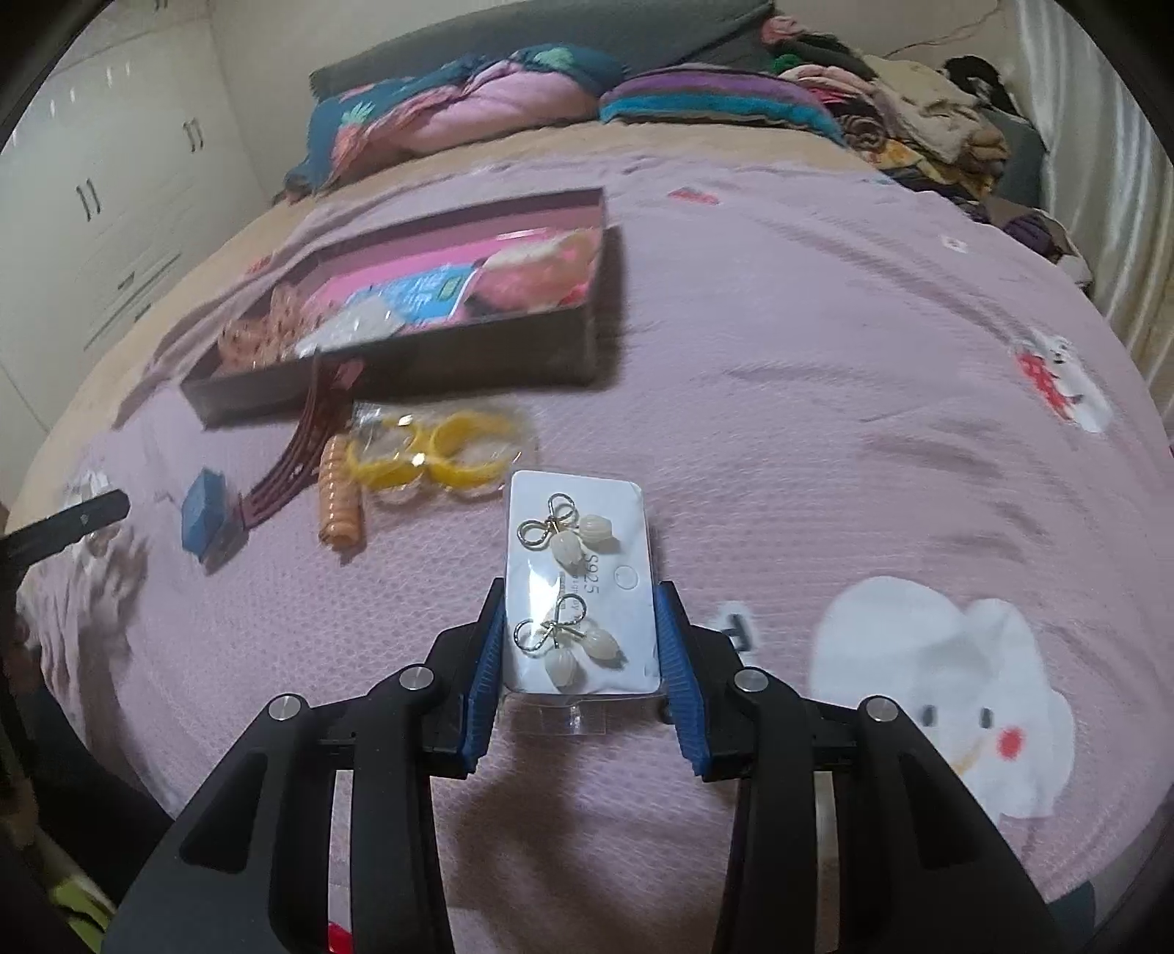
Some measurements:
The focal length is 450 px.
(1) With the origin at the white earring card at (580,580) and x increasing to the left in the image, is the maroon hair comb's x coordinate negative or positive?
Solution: Positive
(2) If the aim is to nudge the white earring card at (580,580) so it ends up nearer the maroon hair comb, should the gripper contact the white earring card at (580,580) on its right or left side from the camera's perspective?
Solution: Right
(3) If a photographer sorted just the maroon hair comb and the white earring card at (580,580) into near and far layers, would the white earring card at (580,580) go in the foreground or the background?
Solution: The foreground
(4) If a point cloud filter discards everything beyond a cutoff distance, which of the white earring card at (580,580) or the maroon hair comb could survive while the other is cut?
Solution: The white earring card
